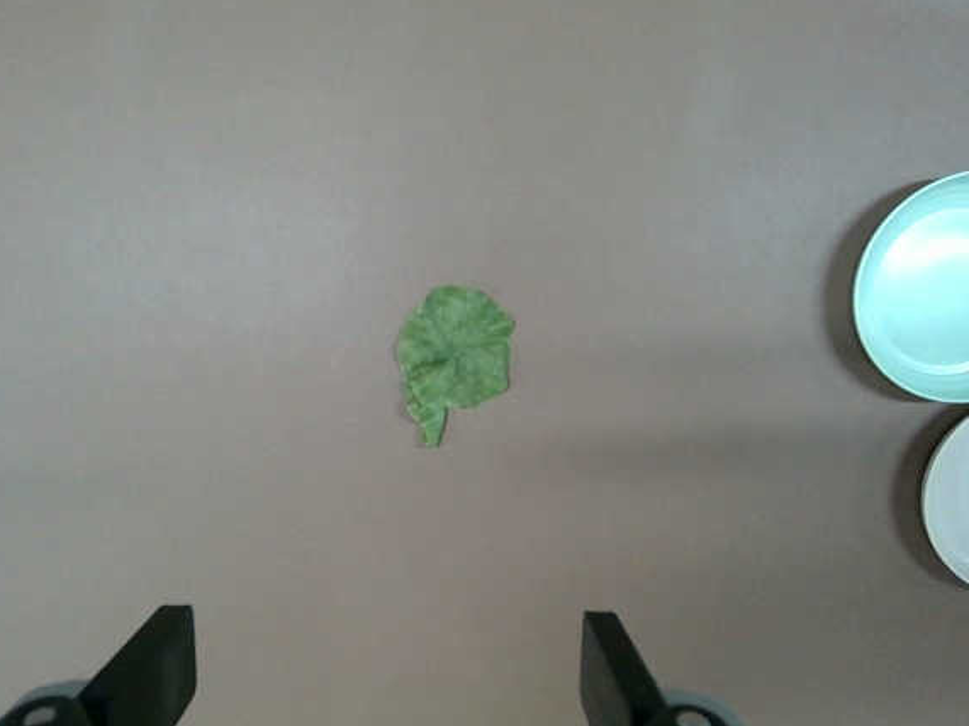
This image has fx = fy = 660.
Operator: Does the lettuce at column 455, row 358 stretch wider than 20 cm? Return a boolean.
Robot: False
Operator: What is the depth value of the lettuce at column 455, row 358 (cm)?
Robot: 60.9
